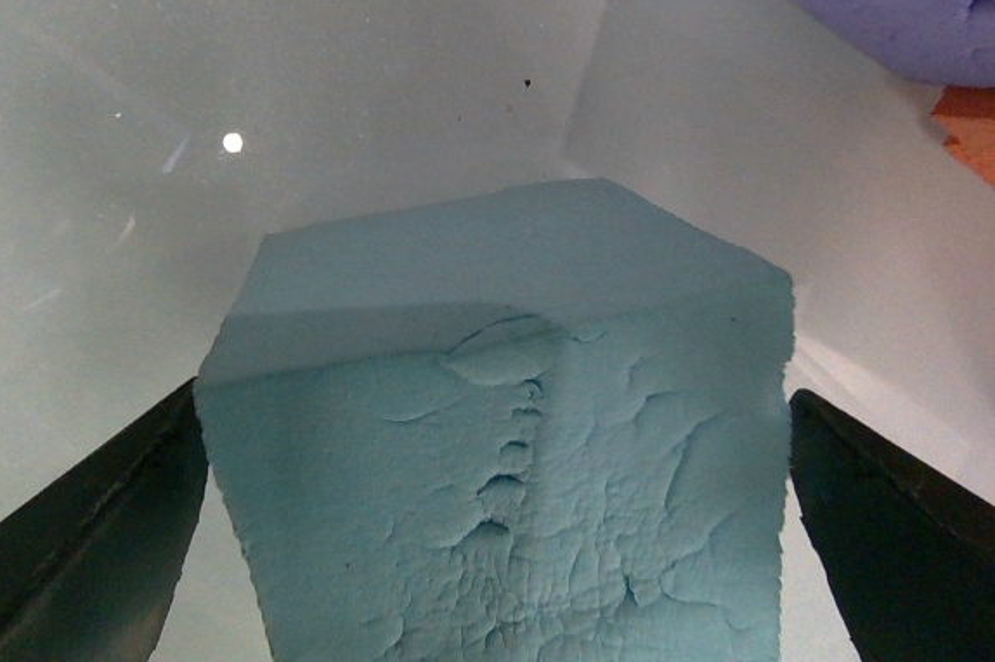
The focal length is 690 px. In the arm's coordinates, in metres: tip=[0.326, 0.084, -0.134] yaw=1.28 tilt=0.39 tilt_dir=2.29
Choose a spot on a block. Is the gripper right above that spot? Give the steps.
Block: pixel (496, 420)
Going straight down, the gripper lands at: (495, 409)
Offset right in the picture ≈ -0.008 m
Offset up in the picture ≈ 0.010 m
Picture right, in the arm's axes = (cos(yaw), sin(yaw)) = (cos(1.28), sin(1.28)) = (0.287, 0.958)
Picture up, in the arm's axes = (-sin(yaw), cos(yaw)) = (-0.958, 0.287)
Move = offset right × picture right + offset up × picture up = -0.008 × (0.287, 0.958) + 0.010 × (-0.958, 0.287) = (-0.012, -0.005) m
Target = tip + move = (0.326, 0.084) + (-0.012, -0.005) = (0.314, 0.079) m
Length of the move = √((-0.012)² + (-0.005)²) = 0.013 m
Lined up (within 0.02 m)? 0.013 < 0.02, so yes
